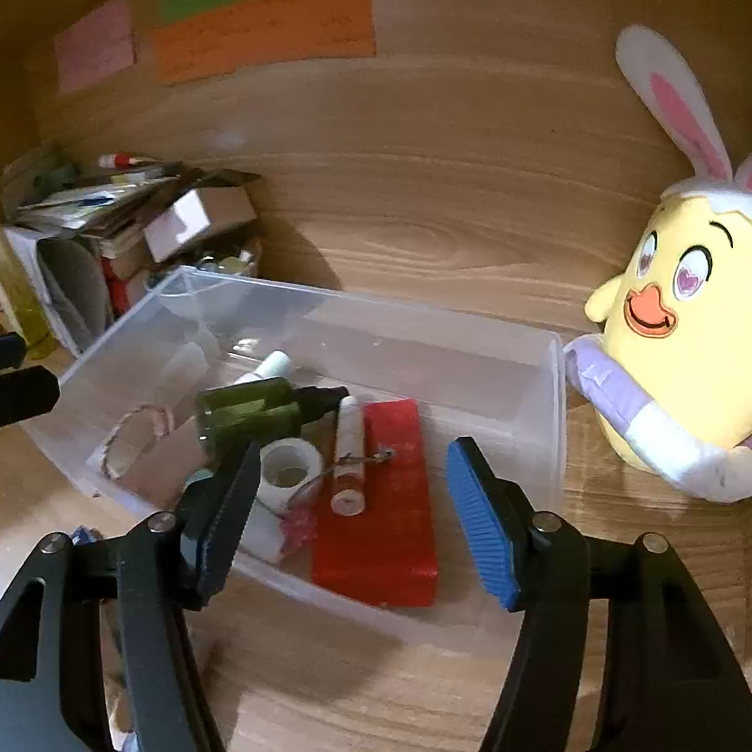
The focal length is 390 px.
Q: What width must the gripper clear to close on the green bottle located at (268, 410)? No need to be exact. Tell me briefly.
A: The true width of the green bottle located at (268, 410) is 3cm.
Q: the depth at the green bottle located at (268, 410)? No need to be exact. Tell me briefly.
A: In camera coordinates, the green bottle located at (268, 410) has a depth of 21cm.
